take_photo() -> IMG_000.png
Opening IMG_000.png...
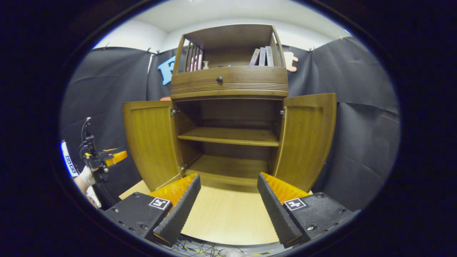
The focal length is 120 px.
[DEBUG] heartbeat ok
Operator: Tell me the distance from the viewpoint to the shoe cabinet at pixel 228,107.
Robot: The depth at the shoe cabinet at pixel 228,107 is 844 millimeters.
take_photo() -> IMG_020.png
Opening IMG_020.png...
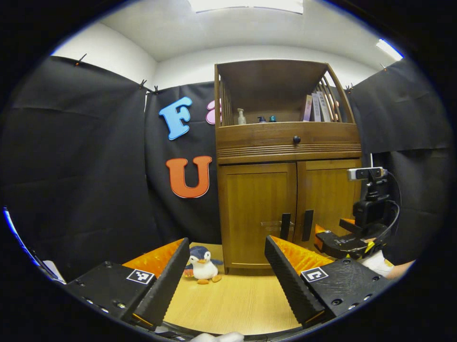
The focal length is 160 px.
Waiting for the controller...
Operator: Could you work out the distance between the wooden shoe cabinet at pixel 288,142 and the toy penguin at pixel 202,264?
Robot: The actual distance between the wooden shoe cabinet at pixel 288,142 and the toy penguin at pixel 202,264 is close to 557 millimeters.
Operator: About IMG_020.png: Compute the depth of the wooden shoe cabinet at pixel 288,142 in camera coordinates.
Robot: From the lens, the wooden shoe cabinet at pixel 288,142 is about 397 millimeters away.
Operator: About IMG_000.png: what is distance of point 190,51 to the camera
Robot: The range from the camera to point 190,51 is 592 millimeters.
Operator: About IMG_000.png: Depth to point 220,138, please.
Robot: The depth of point 220,138 is 562 millimeters.
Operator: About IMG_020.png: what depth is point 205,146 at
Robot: Point 205,146 sits 805 millimeters from the camera.
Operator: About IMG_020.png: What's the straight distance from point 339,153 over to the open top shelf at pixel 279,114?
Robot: Straight-line distance, point 339,153 to the open top shelf at pixel 279,114: 436 millimeters.
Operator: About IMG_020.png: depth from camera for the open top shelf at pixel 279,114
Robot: The camera is separated from the open top shelf at pixel 279,114 by 699 millimeters.
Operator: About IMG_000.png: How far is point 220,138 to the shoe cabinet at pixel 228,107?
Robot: A string stretched from point 220,138 to the shoe cabinet at pixel 228,107 would measure 375 millimeters.
